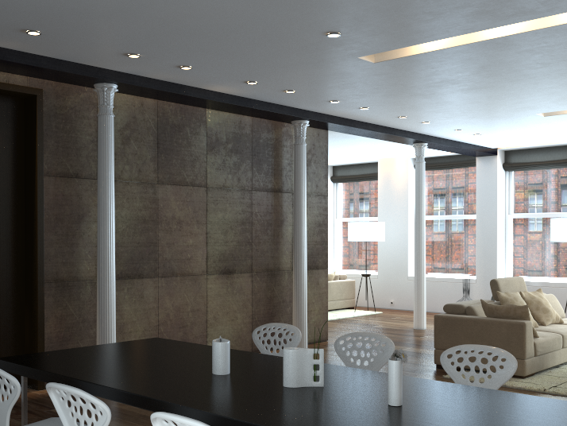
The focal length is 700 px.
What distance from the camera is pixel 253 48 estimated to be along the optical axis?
591 cm

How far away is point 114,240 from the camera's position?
6.72m

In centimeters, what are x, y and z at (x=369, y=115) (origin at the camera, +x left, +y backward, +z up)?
(-110, -923, 125)

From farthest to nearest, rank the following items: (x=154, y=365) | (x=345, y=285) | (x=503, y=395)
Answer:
(x=345, y=285) > (x=154, y=365) > (x=503, y=395)

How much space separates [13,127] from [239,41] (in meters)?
2.38

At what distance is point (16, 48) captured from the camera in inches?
227

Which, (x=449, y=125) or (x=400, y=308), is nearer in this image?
(x=449, y=125)

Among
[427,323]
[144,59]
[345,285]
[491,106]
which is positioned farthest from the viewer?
[345,285]

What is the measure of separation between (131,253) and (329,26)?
3221mm

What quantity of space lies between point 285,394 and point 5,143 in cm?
449

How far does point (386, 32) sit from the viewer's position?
5.55m

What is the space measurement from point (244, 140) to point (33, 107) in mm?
2775

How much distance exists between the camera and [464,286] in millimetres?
13181

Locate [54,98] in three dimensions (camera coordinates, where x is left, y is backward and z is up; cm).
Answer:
(216, -659, 108)

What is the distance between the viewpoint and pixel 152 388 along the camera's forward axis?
3.16 meters

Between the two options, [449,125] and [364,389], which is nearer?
[364,389]

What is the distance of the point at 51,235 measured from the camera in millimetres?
6510

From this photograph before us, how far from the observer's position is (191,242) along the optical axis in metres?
7.86

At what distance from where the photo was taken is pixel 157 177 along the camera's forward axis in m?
7.51

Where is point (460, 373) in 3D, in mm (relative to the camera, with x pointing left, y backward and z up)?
(-961, -3874, -873)

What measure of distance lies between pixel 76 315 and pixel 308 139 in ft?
13.6

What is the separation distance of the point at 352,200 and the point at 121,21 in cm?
1060

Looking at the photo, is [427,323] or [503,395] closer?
[503,395]
